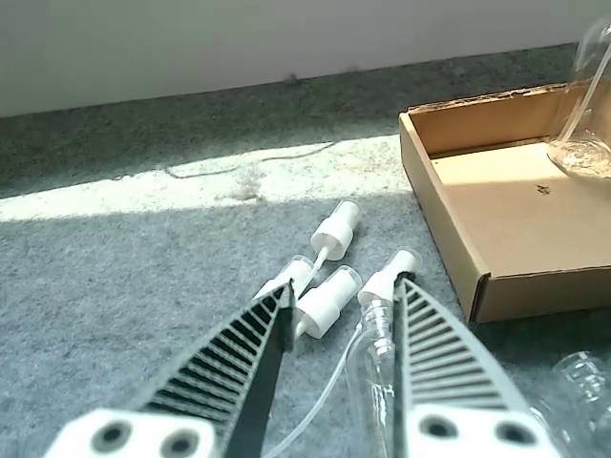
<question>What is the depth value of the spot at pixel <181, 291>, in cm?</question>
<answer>27.4 centimetres</answer>
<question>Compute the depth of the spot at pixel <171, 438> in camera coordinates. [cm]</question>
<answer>7.1 centimetres</answer>
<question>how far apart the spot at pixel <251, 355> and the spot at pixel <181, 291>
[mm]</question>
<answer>185 millimetres</answer>
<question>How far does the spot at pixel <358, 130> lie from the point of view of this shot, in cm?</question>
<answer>36.9 centimetres</answer>
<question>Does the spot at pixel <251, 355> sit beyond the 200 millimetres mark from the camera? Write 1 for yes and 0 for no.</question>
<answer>0</answer>
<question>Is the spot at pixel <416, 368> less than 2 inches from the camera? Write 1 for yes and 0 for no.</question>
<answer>0</answer>
